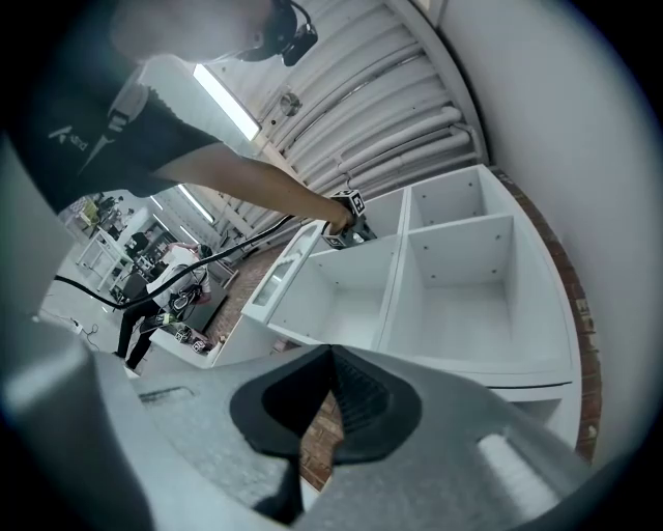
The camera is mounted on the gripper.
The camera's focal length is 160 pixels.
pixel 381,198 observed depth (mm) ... 657
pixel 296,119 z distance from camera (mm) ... 1298
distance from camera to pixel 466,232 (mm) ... 297
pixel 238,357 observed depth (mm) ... 644
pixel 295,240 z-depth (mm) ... 930
